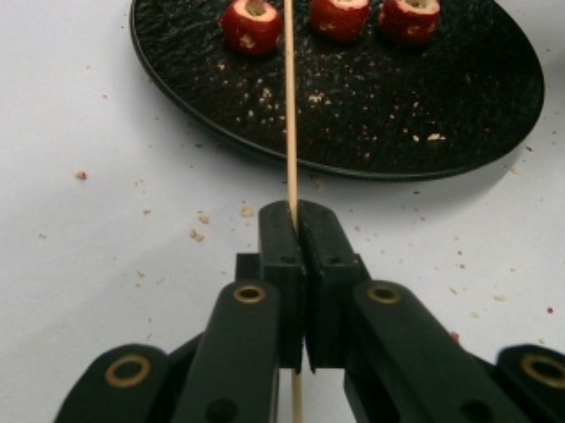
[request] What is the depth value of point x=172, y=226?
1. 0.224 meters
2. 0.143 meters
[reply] 2. 0.143 meters
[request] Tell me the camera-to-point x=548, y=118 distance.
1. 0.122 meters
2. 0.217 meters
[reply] 2. 0.217 meters
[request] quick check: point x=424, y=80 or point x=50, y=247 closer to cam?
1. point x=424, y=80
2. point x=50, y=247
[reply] 2. point x=50, y=247
